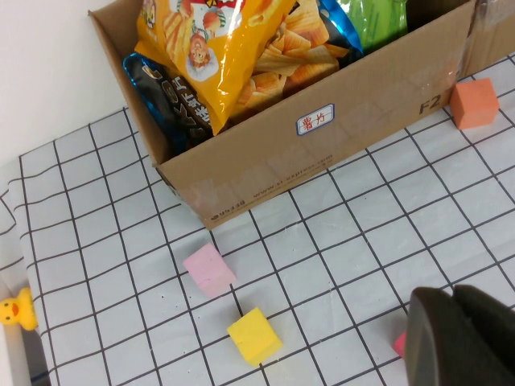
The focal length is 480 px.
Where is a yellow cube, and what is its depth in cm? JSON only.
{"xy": [256, 341], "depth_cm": 43.6}
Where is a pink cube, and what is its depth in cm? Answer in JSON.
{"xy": [208, 269], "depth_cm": 47.4}
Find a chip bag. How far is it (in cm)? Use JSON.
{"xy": [213, 40], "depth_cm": 38.6}
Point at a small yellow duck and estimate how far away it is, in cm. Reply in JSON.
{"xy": [17, 310], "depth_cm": 55.1}
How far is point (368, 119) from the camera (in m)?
0.48
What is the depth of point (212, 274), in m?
0.47
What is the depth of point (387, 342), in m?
0.45
